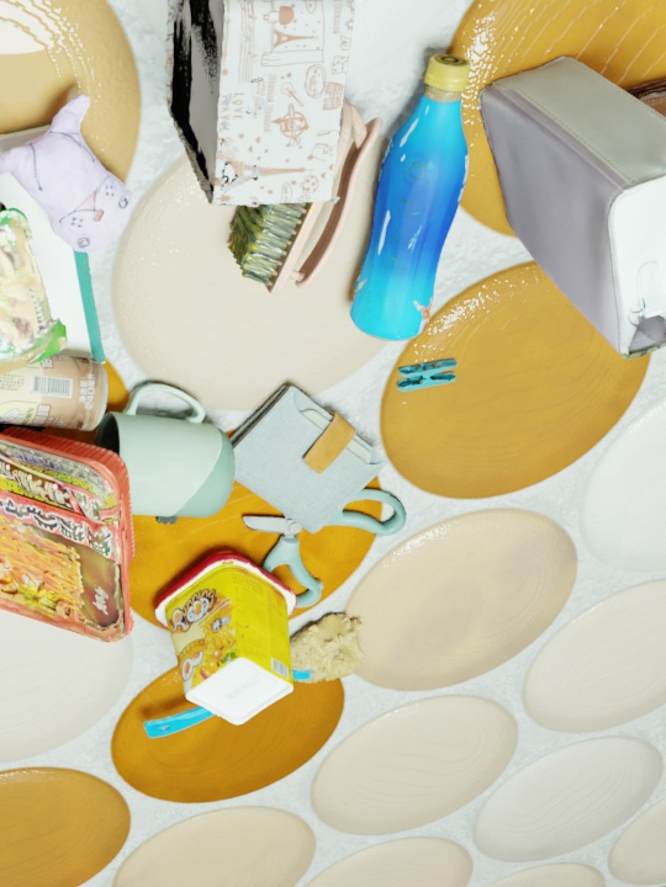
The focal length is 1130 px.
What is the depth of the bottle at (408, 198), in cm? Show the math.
Edges: (455, 57), (378, 339)
Actual size parallel to the image plane: about 22.4 cm
Apparent size = sqrt((455 - 378)^2 + (339 - 57)^2) = 292 px
Distance = focal length * actual size / apparent size = 1130 * 22.4 / 292 = 86.7 cm
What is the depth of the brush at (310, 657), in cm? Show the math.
Edges: (144, 722), (361, 649)
Actual size parallel to the image plane: about 24.1 cm
Apparent size = sqrt((361 - 144)^2 + (722 - 649)^2) = 229 px
Distance = focal length * actual size / apparent size = 1130 * 24.1 / 229 = 118.9 cm
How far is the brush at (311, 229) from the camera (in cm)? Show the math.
Edges: (359, 113), (242, 275)
Actual size parallel to the image plane: about 14.9 cm
Apparent size = sqrt((359 - 242)^2 + (275 - 113)^2) = 200 px
Distance = focal length * actual size / apparent size = 1130 * 14.9 / 200 = 84.2 cm
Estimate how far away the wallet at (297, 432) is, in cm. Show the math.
Edges: (257, 410), (363, 498)
Actual size parallel to the image plane: about 12.3 cm
Apparent size = sqrt((363 - 257)^2 + (498 - 410)^2) = 138 px
Distance = focal length * actual size / apparent size = 1130 * 12.3 / 138 = 100.7 cm
